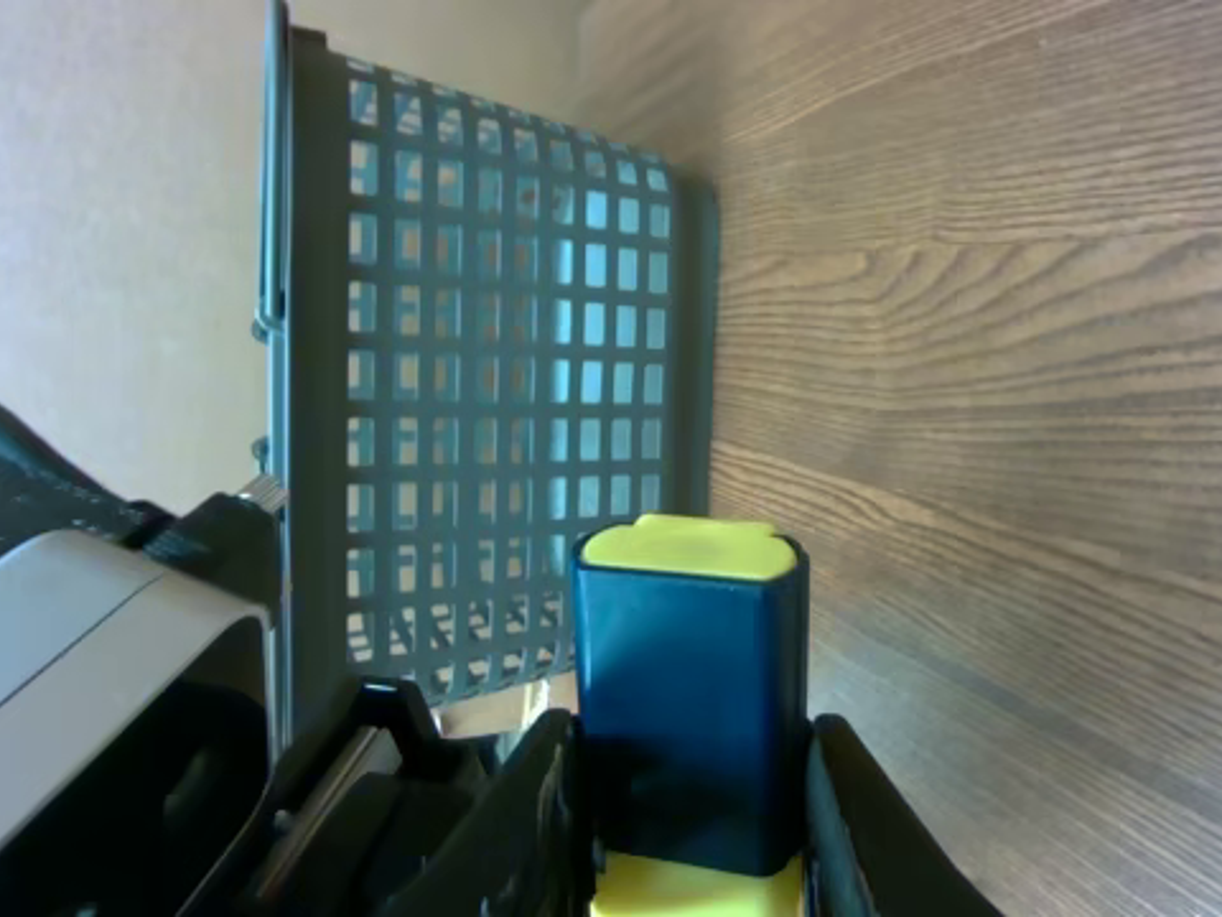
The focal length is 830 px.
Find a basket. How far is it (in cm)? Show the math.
Position in the image: (484, 317)
Opposite edges: (471, 693), (494, 105)
Size in pixels = √((494 − 471)² + (693 − 105)²) = 588 px
True size ≈ 34.6 cm
Distance from the camera = focal length × true size ÷ size in pixels = 830 × 34.6 ÷ 588 = 48.8 cm
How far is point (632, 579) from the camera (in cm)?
8.3
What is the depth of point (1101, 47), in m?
0.32
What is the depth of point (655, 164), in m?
0.55
